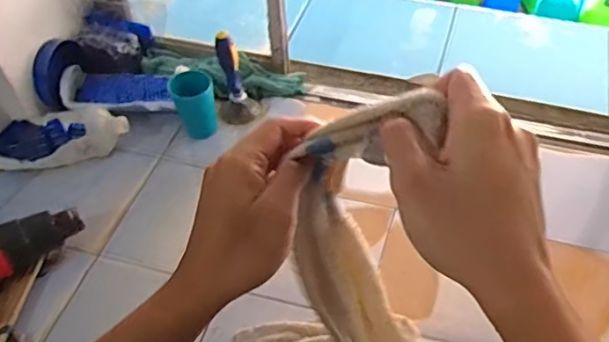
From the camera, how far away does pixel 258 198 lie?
364 millimetres

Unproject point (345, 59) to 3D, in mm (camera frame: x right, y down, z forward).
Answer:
(86, -228, 1206)

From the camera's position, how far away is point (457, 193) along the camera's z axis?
11.32 inches

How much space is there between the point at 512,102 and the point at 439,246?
800 mm

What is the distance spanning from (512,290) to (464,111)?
0.308 ft

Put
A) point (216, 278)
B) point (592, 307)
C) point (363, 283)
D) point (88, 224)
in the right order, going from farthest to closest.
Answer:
point (88, 224) > point (592, 307) > point (363, 283) > point (216, 278)

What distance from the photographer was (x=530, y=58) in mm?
1071

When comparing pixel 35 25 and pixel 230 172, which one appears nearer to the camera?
pixel 230 172

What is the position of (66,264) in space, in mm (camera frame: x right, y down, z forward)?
(-339, 134, 831)

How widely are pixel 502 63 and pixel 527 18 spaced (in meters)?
0.167

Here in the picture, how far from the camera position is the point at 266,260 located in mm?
362

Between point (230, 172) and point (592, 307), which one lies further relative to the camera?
point (592, 307)

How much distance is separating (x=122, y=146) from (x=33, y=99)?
161 mm

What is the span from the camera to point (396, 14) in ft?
3.938

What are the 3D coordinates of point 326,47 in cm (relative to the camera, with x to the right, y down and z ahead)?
(4.8, -25.4, 121.9)

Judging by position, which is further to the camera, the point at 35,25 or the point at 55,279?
the point at 35,25

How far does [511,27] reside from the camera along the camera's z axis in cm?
113.4

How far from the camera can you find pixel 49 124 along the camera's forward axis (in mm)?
996

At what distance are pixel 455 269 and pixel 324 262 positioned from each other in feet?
0.655

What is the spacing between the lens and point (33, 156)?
0.991 meters

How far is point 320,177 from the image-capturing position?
40.3cm

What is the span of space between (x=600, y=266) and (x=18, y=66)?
0.928m

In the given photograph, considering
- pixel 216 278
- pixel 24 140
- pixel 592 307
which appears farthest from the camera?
pixel 24 140
